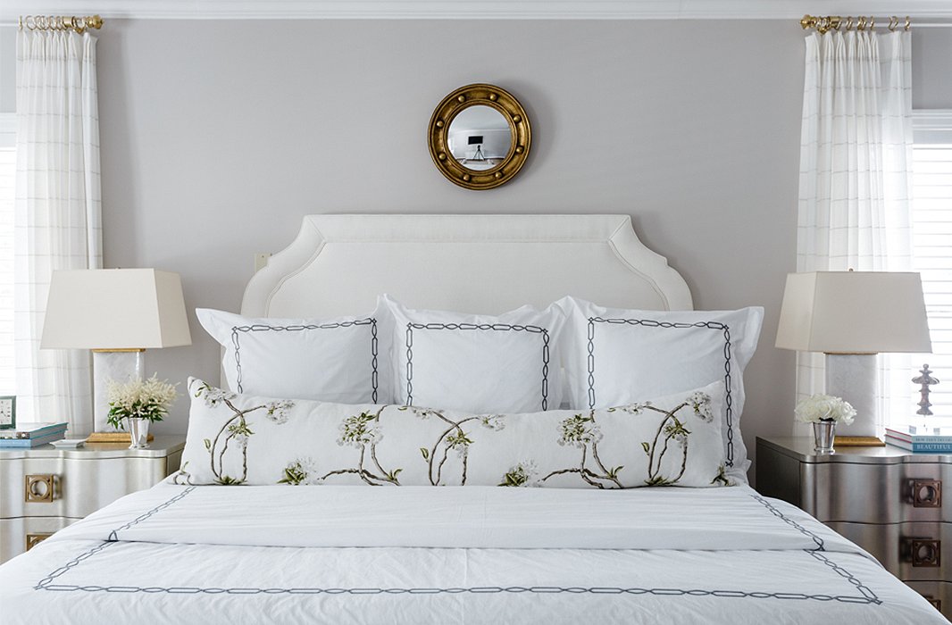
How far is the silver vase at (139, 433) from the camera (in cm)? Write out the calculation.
Edge pixels: (139, 417), (139, 449)
Physical span ≈ 11.7 cm
Apparent span = 449 − 417 = 32 px
Focal length ≈ 760 px
Depth = focal length × physical span / apparent span = 760 × 11.7 / 32 = 277.9 cm
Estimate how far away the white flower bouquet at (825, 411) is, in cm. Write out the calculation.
Edge pixels: (794, 409), (857, 411)
Physical span ≈ 22.1 cm
Apparent span = √((857 − 794)² + (411 − 409)²) = 63 px
Depth = focal length × physical span / apparent span = 760 × 22.1 / 63 = 266.6 cm
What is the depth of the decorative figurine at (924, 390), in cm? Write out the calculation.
Edge pixels: (924, 363), (931, 415)
Physical span ≈ 19.9 cm
Apparent span = √((931 − 924)² + (415 − 363)²) = 52 px
Depth = focal length × physical span / apparent span = 760 × 19.9 / 52 = 290.8 cm
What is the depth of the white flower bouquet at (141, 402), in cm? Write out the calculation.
Edge pixels: (107, 408), (177, 395)
Physical span ≈ 26.1 cm
Apparent span = √((177 − 107)² + (408 − 395)²) = 71 px
Depth = focal length × physical span / apparent span = 760 × 26.1 / 71 = 279.4 cm
